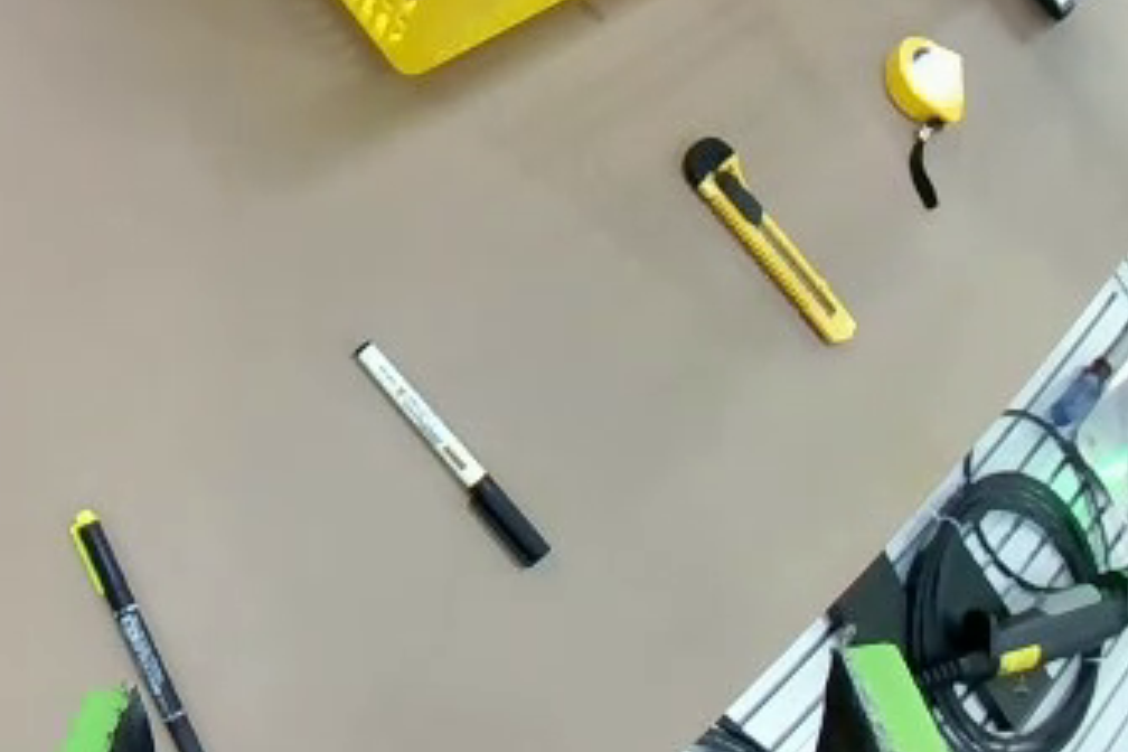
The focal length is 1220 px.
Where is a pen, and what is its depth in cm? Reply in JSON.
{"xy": [488, 495], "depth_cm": 58.8}
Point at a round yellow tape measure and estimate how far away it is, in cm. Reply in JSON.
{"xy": [921, 72], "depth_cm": 75.7}
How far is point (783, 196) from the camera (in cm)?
71.3
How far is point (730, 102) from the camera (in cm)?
72.4
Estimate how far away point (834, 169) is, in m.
0.733
